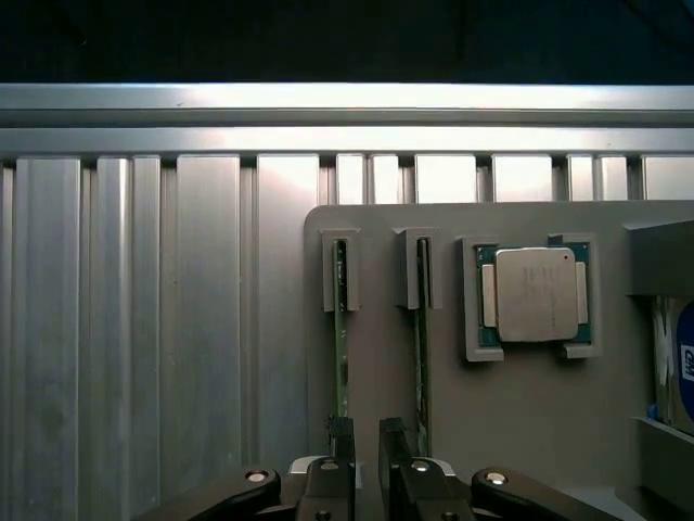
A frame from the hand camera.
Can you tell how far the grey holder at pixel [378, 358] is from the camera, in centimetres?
~20.4cm
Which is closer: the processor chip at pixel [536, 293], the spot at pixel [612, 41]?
the processor chip at pixel [536, 293]
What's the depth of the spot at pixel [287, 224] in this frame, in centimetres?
~21.4cm
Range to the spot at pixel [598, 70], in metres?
~1.115m
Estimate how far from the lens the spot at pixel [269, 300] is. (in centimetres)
~21.2cm
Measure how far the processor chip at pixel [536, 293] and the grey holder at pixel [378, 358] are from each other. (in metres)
~0.078m
